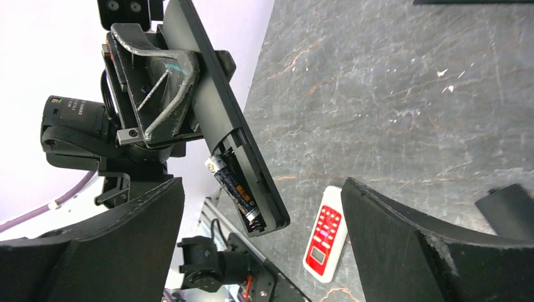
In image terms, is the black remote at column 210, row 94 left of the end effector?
yes
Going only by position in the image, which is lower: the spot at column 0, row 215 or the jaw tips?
the spot at column 0, row 215
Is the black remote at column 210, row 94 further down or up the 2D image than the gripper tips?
up
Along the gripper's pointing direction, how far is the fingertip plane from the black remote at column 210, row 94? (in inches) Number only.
1.5
